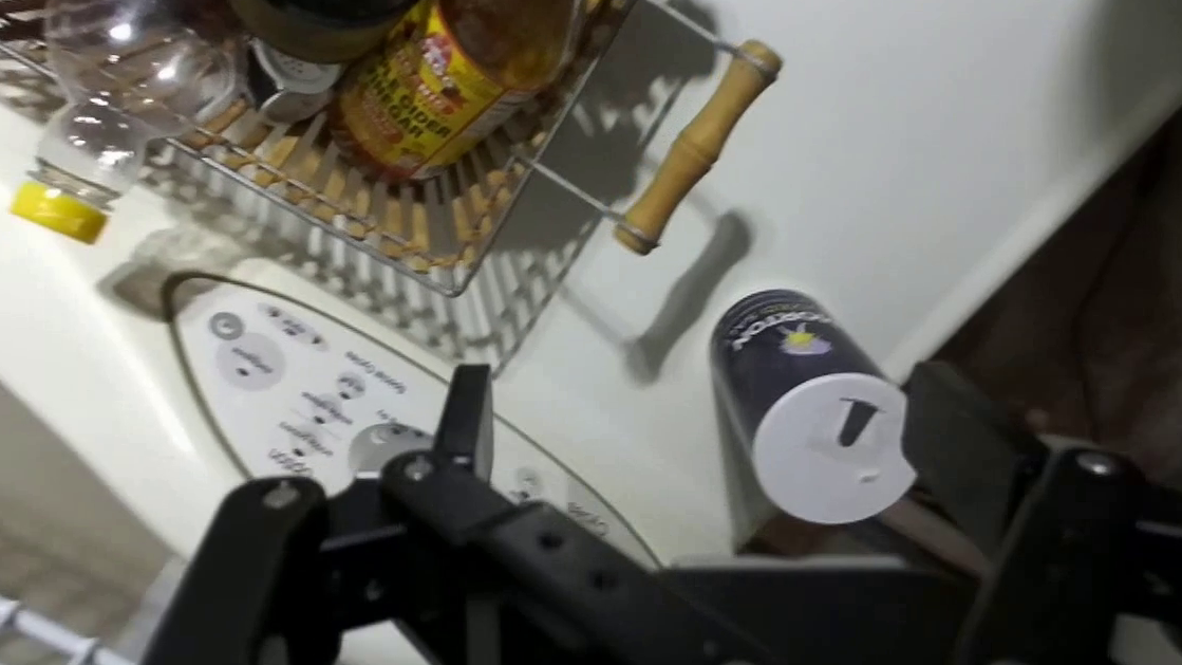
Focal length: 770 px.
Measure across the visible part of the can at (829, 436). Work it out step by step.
Real size ≈ 14.9 cm
Opposite edges: (760, 291), (868, 516)
Apparent size = √((868 − 760)² + (516 − 291)²) = 250 px
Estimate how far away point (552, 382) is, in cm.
52.8
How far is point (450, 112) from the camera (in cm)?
36.1
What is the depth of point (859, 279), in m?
0.502
